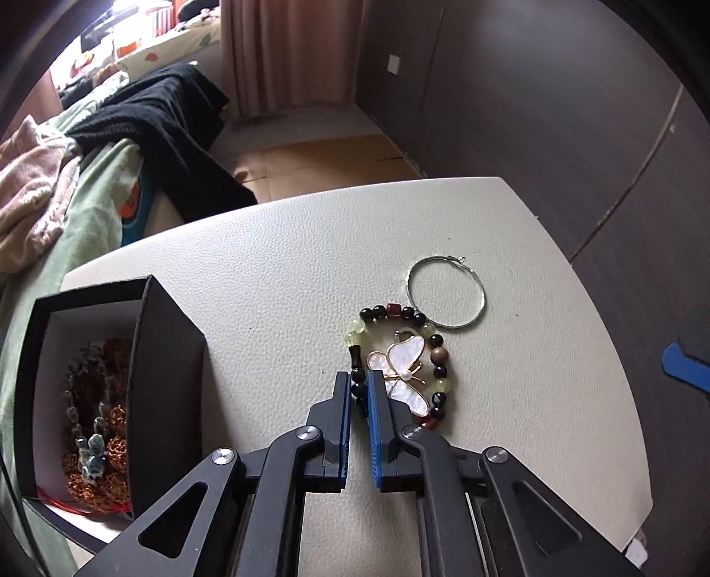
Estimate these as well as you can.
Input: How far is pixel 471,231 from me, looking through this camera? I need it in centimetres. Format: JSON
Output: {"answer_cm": 18.2}
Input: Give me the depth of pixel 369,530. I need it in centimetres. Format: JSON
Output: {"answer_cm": 9.3}
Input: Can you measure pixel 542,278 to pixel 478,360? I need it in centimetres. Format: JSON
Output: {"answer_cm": 9.2}
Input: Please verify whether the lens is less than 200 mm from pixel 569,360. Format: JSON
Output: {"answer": true}
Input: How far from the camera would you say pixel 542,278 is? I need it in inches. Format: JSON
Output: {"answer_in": 6.6}
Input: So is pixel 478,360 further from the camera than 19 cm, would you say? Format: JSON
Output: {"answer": false}
